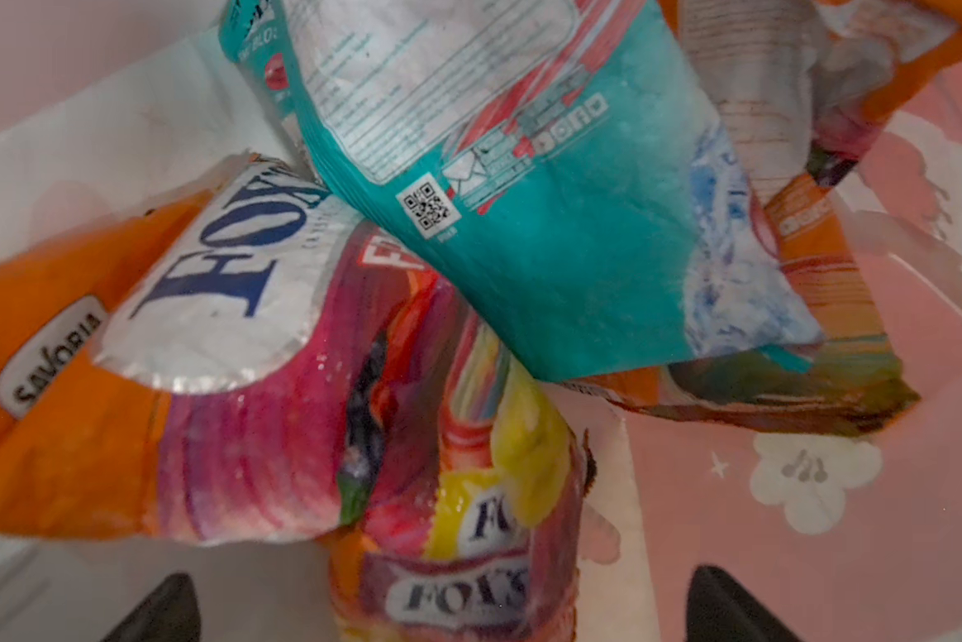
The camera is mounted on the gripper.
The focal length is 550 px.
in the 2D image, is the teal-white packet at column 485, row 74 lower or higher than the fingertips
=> higher
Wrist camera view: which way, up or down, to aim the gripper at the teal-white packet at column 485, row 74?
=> up
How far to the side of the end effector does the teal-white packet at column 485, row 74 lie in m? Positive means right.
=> 0.009
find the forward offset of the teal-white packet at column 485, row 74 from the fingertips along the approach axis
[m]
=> 0.045
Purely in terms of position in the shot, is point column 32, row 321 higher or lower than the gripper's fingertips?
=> higher
